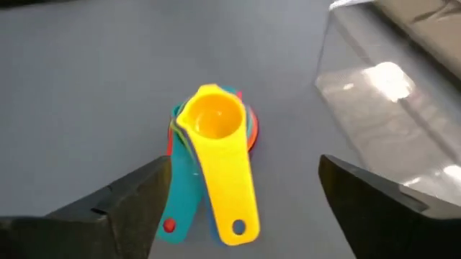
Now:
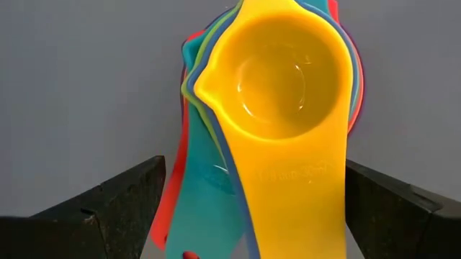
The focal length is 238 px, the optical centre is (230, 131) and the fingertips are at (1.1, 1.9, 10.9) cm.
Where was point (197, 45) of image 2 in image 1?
[177, 107]
